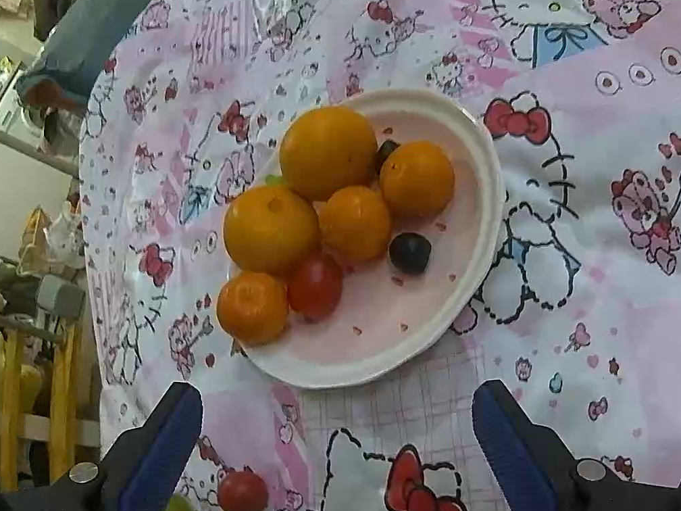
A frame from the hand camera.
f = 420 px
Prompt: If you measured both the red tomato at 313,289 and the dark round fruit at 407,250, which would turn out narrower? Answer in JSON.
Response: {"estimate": "dark round fruit"}

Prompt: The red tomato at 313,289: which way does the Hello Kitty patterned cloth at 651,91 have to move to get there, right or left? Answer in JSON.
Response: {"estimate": "left"}

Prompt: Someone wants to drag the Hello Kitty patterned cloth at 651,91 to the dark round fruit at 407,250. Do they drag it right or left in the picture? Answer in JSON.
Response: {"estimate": "left"}

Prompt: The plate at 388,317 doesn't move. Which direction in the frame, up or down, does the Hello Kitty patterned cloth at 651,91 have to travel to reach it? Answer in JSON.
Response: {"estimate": "down"}

